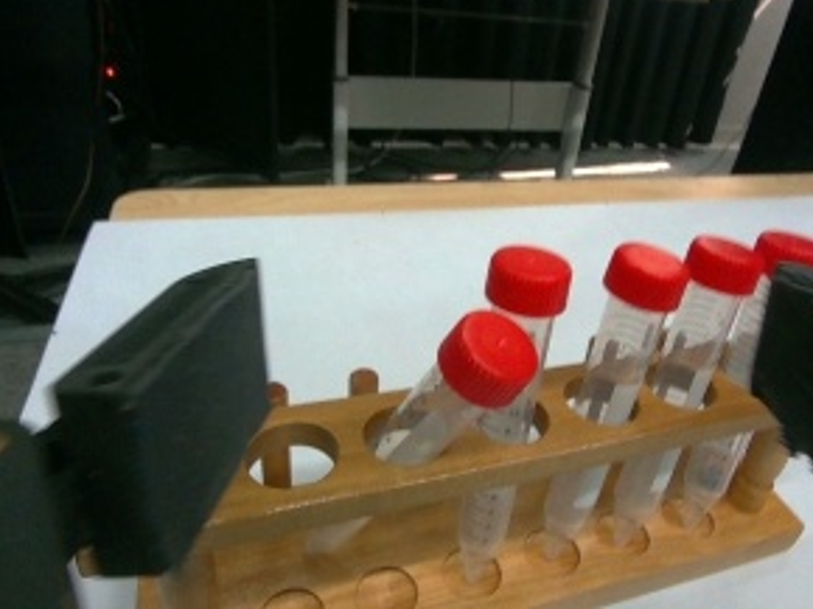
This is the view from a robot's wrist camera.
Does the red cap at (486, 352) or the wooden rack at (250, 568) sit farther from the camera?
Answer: the wooden rack
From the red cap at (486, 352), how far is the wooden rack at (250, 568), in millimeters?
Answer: around 128 millimeters
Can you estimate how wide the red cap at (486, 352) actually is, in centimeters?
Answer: around 2 centimeters
